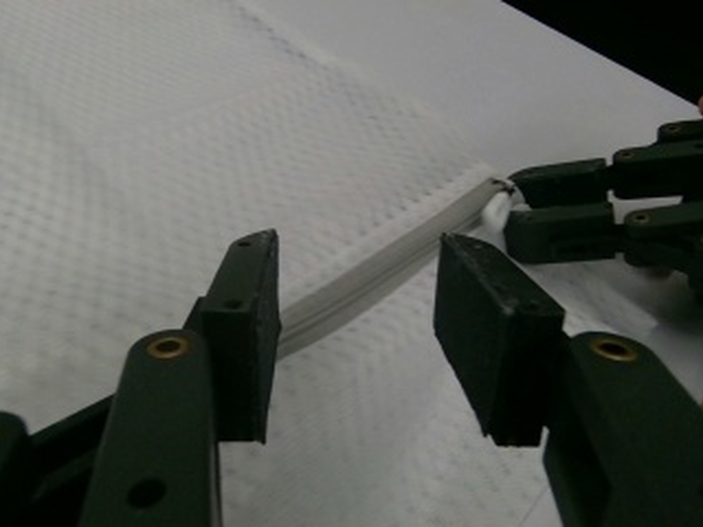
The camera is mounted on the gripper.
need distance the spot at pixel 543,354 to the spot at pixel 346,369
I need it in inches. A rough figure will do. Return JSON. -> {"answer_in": 4}
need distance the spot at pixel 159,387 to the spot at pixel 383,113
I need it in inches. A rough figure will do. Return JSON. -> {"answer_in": 9}
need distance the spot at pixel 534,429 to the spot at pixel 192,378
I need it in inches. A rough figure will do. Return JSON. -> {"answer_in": 2}
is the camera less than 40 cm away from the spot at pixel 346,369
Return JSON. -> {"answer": true}
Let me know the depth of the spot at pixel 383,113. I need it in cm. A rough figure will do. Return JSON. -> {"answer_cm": 25}
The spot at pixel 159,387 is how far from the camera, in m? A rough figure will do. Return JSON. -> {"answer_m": 0.06}
